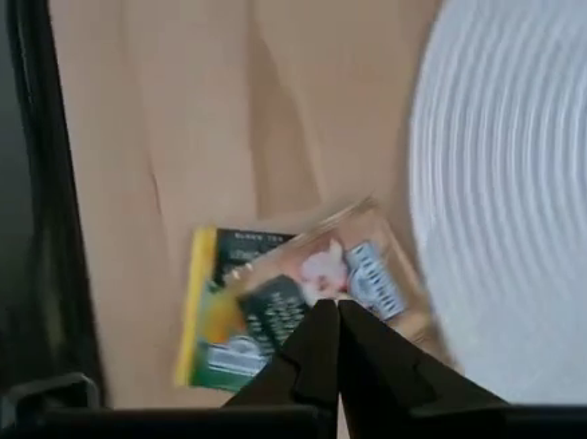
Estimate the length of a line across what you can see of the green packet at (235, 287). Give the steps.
True size ≈ 7.3 cm
Opposite edges: (221, 389), (243, 231)
Size in pixels = √((243 − 221)² + (389 − 231)²) = 160 px
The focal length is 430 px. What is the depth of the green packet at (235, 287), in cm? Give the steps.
Depth = focal length × true size ÷ size in pixels = 430 × 7.3 ÷ 160 = 19.6 cm
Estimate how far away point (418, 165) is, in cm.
18.6
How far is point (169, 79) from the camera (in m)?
0.228
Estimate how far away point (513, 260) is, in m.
0.171
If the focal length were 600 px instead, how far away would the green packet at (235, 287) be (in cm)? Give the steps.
Depth = focal length × true size ÷ size in pixels = 600 × 7.3 ÷ 160 = 27.4 cm
